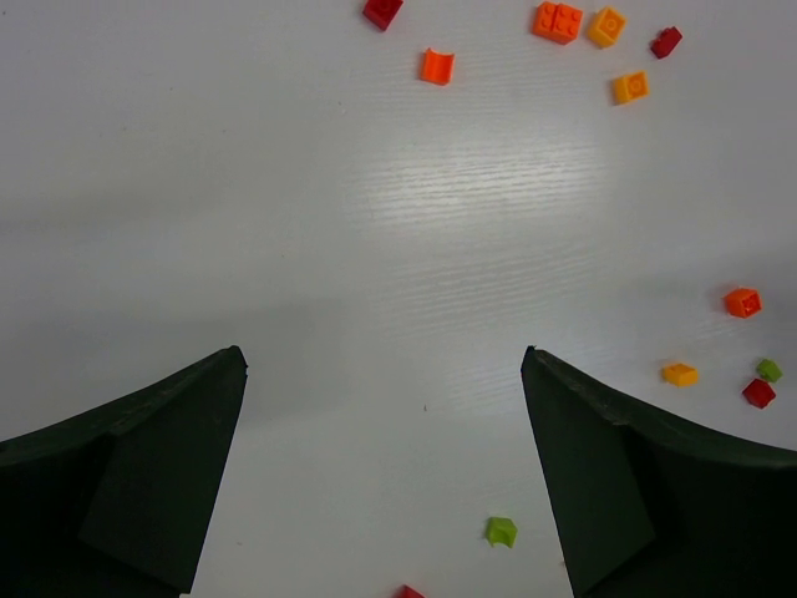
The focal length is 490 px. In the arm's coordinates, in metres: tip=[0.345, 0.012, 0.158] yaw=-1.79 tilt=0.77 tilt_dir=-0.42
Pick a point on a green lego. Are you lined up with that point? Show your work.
Green lego: at (501, 531)
Where the gripper would land if lowered straight down: (343, 301)
Error right in the image ≈ 0.107 m
Error up in the image ≈ -0.169 m
Image right, in the arm's axes = (cos(yaw), sin(yaw)) = (cos(-1.79), sin(-1.79)) = (-0.217, -0.976)
Image up, in the arm's axes = (-sin(yaw), cos(yaw)) = (0.976, -0.217)
Move = error right × image right + error up × image up = 0.107 × (-0.217, -0.976) + (-0.169) × (0.976, -0.217) = (-0.188, -0.068) m
Goal = tip + move = (0.345, 0.012) + (-0.188, -0.068) = (0.157, -0.056) m
Distance to move = √((-0.188)² + (-0.068)²) = 0.200 m
Lined up (within 0.02 m)? 0.200 ≥ 0.02, so no
